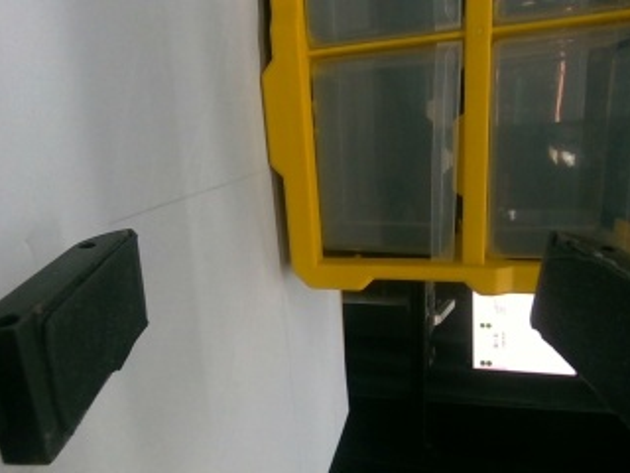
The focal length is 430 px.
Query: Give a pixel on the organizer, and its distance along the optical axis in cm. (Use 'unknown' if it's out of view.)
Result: <477, 138>, 22.3 centimetres
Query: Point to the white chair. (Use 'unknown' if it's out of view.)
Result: unknown
